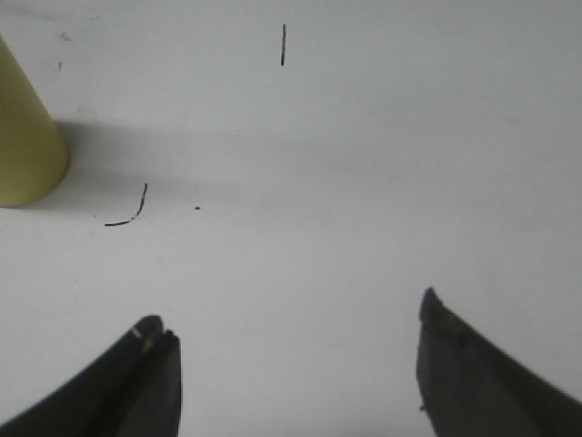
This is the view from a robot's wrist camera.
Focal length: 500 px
Q: From this vantage point, how far off is point (87, 125) (mm)?
A: 336 mm.
Q: Judging by depth only, is point (441, 342) nearer to the viewer than point (176, 2)?
A: Yes.
Q: distance camera point (326, 33)
[mm]
A: 385 mm.
Q: What's the distance from my viewpoint to point (532, 220) (mm)?
A: 339 mm.
Q: distance camera point (314, 269)
[mm]
A: 312 mm.
Q: Depth reading at point (533, 259) (mm)?
A: 328 mm.
Q: Calculate the distance from point (441, 342) to point (176, 2). [mm]
A: 359 mm.
